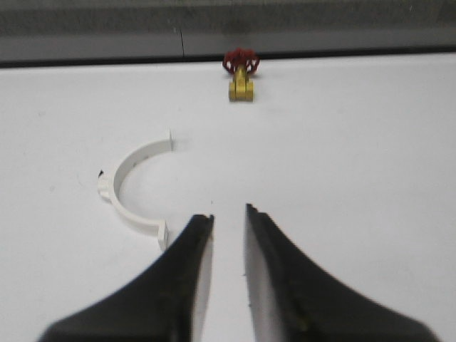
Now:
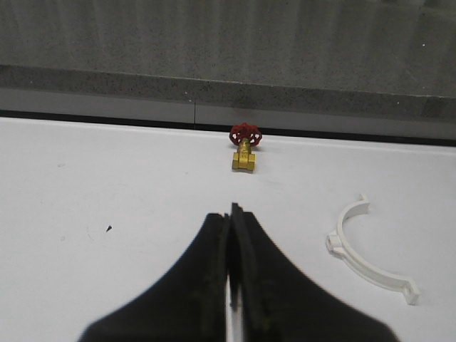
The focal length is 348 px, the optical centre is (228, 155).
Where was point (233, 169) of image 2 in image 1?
[230, 101]
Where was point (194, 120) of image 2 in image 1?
[183, 52]
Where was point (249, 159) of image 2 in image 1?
[246, 88]
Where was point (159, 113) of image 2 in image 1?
[142, 48]
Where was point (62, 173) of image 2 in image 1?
[44, 122]
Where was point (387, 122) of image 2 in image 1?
[399, 33]
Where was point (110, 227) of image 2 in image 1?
[101, 172]
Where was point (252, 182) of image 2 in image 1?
[252, 113]
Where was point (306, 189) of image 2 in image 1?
[312, 114]
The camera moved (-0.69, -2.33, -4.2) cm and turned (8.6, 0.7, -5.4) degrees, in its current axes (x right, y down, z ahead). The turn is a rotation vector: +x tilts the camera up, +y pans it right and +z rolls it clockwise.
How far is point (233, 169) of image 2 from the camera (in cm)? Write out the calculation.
In image 1: (230, 101)
Lens distortion: small
Corrected for the turn = (230, 101) rotated by (-8.6, -0.7, 5.4) degrees = (228, 154)
Shift in y = 154 − 169 = -15 px
Pixels from centre = 154 − 155 = -1 px
Depth = (focal length × move down − pixels from centre × move ahead) ÷ shift = (348 × (-2.33) − (-1) × (-4.2)) ÷ (-15) = (-810.84 − 4.2) ÷ (-15) = -815.04 ÷ (-15) = 54.3 cm
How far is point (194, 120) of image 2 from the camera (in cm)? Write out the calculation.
In image 1: (183, 52)
Lens distortion: small
Corrected for the turn = (183, 52) rotated by (-8.6, -0.7, 5.4) degrees = (187, 103)
Shift in y = 103 − 120 = -17 px
Pixels from centre = 103 − 155 = -52 px
Depth = (focal length × move down − pixels from centre × move ahead) ÷ shift = (348 × (-2.33) − (-52) × (-4.2)) ÷ (-17) = (-810.84 − 218.4) ÷ (-17) = -1029.24 ÷ (-17) = 60.5 cm
